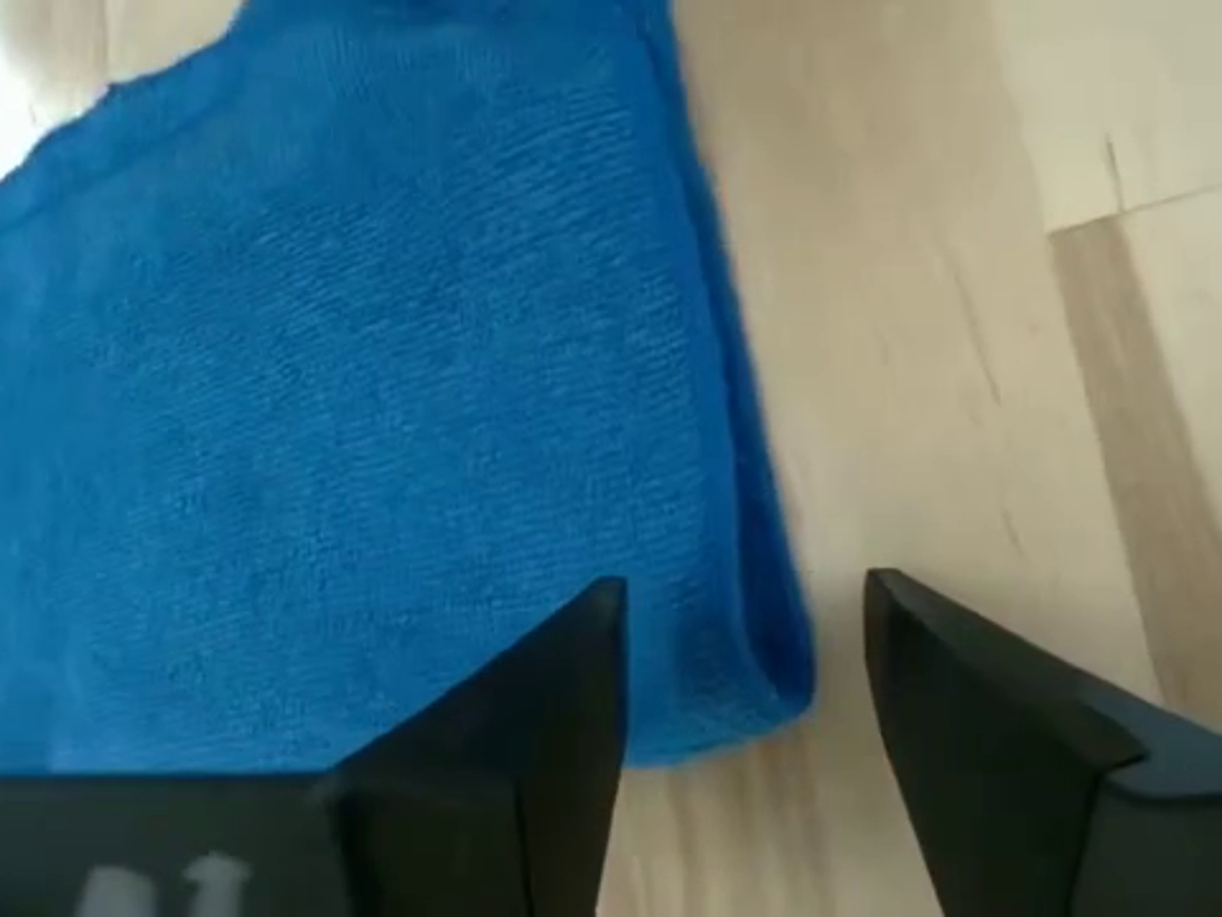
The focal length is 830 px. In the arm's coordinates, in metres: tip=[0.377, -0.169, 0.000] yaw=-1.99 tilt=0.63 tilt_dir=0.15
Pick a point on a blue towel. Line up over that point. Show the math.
Blue towel: pixel (296, 378)
Going straight down, the gripper lands at: (760, 611)
Error right in the image: about -0.088 m
Error up in the image: about 0.044 m
Image right, in the arm's axes = (cos(yaw), sin(yaw)) = (cos(-1.99), sin(-1.99)) = (-0.407, -0.913)
Image up, in the arm's axes = (-sin(yaw), cos(yaw)) = (0.913, -0.407)
Move = error right * image right + error up * image up = -0.088 * (-0.407, -0.913) + 0.044 * (0.913, -0.407) = (0.076, 0.062) m
Target = tip + move = (0.377, -0.169) + (0.076, 0.062) = (0.453, -0.107) m
Length of the move = sqrt(0.076^2 + 0.062^2) = 0.098 m
Lined up before moving (within 0.02 m)? 0.098 >= 0.02, so no
